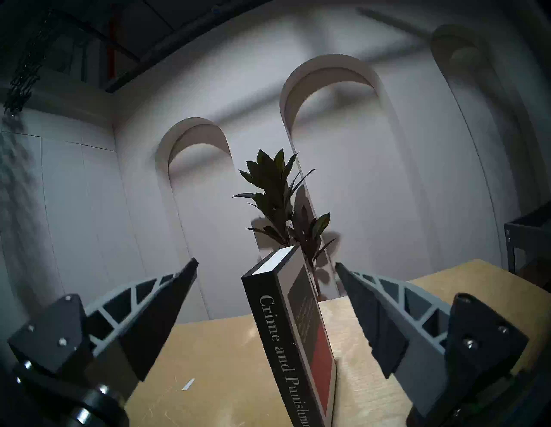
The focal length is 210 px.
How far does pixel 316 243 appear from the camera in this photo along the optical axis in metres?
1.488

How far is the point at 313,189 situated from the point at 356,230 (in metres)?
0.489

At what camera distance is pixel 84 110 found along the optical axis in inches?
65.83

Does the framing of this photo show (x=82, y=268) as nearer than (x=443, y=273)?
No

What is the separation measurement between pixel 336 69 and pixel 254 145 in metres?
0.975

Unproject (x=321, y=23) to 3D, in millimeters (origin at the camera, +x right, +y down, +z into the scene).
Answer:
(422, -1552, 1488)

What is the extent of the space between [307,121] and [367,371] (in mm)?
1763

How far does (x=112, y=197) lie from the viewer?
1.834 metres

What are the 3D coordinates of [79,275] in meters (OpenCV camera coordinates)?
(-1.436, 0.476, 1.338)

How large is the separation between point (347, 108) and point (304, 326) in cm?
180.4

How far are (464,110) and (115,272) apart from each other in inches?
127.98

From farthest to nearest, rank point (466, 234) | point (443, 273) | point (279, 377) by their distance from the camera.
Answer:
point (466, 234), point (443, 273), point (279, 377)

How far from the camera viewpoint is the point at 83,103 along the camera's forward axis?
165.7 centimetres

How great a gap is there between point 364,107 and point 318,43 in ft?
2.095

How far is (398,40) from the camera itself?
1.336 metres

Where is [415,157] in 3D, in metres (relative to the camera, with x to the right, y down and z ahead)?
(1.023, -0.385, 1.356)

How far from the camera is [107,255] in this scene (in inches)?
63.89

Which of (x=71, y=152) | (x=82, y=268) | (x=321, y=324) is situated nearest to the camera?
(x=321, y=324)

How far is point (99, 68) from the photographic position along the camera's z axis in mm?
2513

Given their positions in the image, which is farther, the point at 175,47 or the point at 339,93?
the point at 175,47

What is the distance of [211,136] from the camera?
196.3 centimetres

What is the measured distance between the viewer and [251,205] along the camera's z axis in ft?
5.796
